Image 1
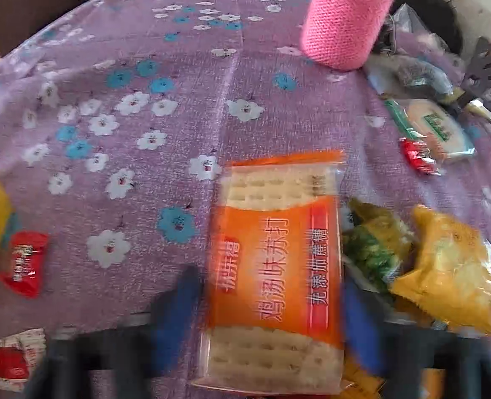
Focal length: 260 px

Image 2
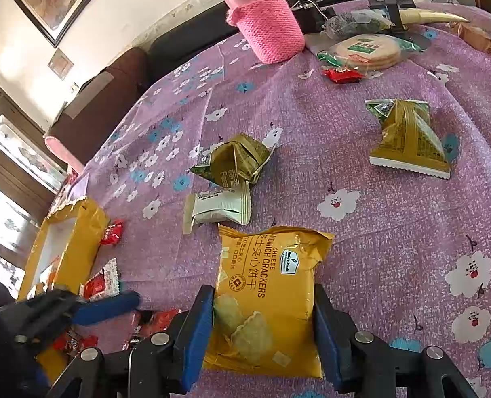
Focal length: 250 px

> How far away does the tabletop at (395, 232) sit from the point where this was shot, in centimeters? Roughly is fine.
Approximately 11 cm.
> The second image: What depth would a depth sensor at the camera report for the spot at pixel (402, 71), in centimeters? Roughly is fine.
Approximately 18 cm.
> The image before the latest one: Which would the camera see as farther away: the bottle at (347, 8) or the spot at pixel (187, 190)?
The bottle at (347, 8).
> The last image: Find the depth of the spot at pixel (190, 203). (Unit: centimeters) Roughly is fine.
Approximately 20 cm.
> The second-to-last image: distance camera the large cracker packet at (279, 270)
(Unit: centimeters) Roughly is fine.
Approximately 10 cm.
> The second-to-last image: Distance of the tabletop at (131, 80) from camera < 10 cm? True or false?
False.
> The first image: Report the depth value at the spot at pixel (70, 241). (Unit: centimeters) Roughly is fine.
Approximately 13 cm.
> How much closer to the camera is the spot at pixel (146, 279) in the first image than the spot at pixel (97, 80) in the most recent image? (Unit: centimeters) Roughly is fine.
112 cm.
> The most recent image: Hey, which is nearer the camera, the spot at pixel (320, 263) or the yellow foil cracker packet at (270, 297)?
The yellow foil cracker packet at (270, 297).
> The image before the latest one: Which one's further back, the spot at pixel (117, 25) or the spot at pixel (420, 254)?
The spot at pixel (117, 25).
